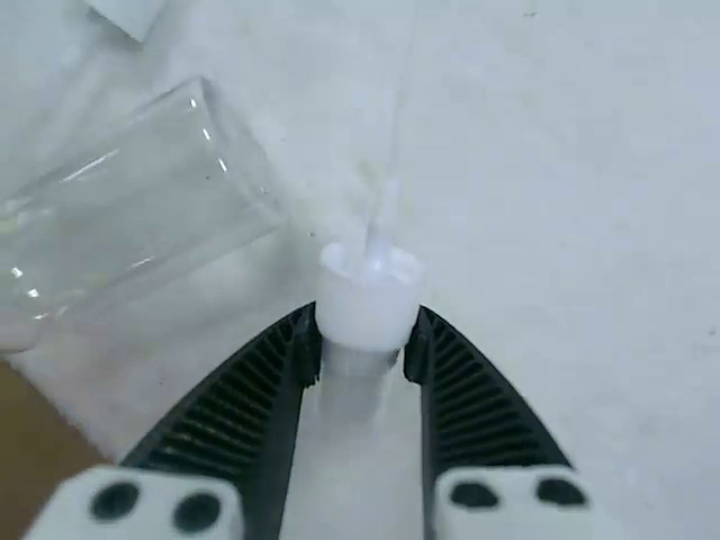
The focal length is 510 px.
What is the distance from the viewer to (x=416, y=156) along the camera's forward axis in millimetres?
163

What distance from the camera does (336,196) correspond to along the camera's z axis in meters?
0.165

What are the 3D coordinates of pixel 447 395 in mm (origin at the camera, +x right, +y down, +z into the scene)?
(16, 26, 104)

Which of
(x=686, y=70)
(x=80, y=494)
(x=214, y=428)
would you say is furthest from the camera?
(x=686, y=70)

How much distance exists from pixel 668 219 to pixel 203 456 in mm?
150

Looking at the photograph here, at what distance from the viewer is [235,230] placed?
16.9 centimetres

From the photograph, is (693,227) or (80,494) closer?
(80,494)

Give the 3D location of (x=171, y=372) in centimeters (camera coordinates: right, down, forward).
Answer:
(-6.8, 3.5, 17.4)

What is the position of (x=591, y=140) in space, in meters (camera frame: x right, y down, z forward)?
(0.069, -0.041, 0.159)

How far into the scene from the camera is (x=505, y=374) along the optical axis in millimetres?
168

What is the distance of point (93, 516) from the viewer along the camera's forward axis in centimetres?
6.9

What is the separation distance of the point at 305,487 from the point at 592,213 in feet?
0.431

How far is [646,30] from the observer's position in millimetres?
155

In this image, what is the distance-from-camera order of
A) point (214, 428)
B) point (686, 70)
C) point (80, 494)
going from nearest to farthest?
point (80, 494) < point (214, 428) < point (686, 70)

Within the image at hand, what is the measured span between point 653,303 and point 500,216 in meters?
0.056

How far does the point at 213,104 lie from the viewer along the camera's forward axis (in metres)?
0.164

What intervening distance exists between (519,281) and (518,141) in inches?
1.76

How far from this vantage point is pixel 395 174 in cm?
16.4

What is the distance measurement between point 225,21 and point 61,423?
149 millimetres

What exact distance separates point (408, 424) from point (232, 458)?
0.092 m

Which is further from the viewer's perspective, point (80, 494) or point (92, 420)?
point (92, 420)

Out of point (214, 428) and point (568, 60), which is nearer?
point (214, 428)

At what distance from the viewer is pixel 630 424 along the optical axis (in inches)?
6.53
